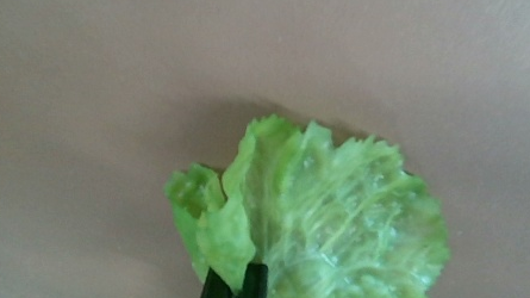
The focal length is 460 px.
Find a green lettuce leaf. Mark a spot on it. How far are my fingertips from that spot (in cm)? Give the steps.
Where the fingertips would meet: at (240, 292), depth ≈ 16.4 cm
Green lettuce leaf: at (345, 229), depth ≈ 15.5 cm
Forward = object depth − fingertip depth = 15.5 − 16.4 = -0.9 cm
Right of the fingertips ≈ 3.6 cm
Down from the fingertips ≈ -2.5 cm
Straight-line distance = √(forward² + right² + down²) = √((-0.9)² + 3.6² + (-2.5)²) = 4.5 cm
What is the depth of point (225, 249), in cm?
15.7
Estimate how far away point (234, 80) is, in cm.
15.7
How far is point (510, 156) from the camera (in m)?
0.161
